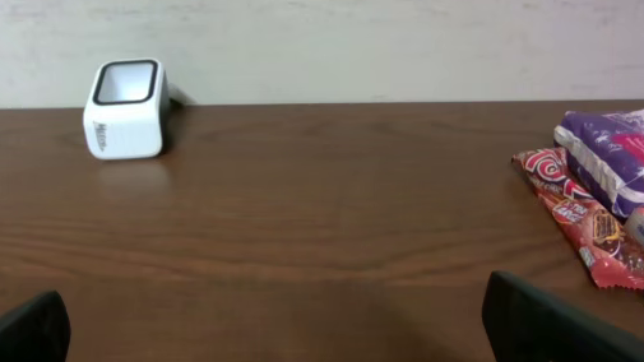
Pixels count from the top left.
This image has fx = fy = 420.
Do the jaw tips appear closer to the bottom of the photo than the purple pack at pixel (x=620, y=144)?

yes

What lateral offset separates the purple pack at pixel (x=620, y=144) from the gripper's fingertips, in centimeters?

30.5 right

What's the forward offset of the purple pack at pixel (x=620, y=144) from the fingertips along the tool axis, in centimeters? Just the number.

25.9

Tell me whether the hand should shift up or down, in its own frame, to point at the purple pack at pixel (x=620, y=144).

down

